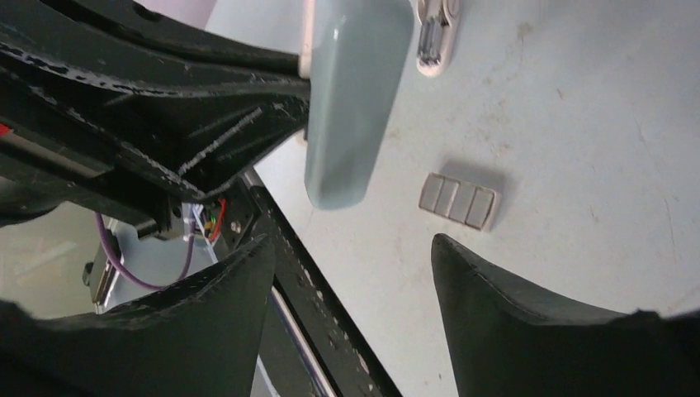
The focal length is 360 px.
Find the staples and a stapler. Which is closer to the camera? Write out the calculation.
Staples: at (460, 200), depth: about 25.4 cm
Stapler: at (356, 99), depth: about 12.3 cm
Depths: 12.3 < 25.4
Answer: stapler
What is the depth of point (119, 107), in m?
0.122
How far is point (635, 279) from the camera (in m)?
0.195
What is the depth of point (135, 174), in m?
0.145
